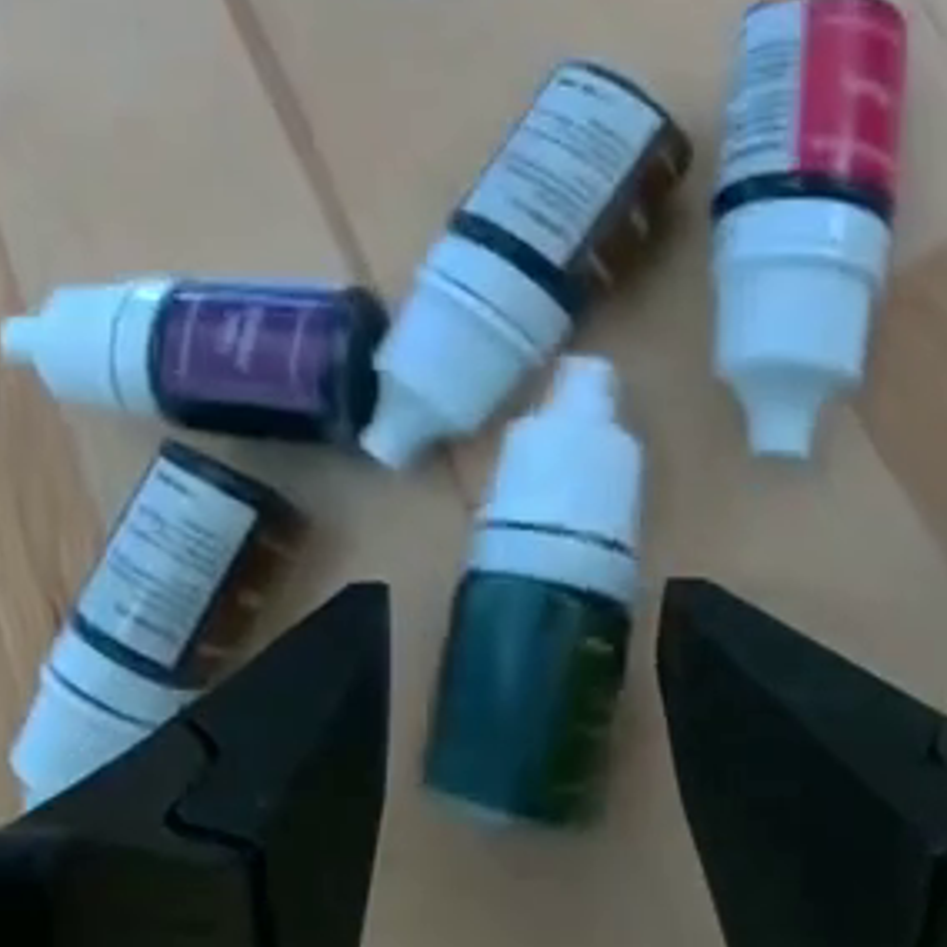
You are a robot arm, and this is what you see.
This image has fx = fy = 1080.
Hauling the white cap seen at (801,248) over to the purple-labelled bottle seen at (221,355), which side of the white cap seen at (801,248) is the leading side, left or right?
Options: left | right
left

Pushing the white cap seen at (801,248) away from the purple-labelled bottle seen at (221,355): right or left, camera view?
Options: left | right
right

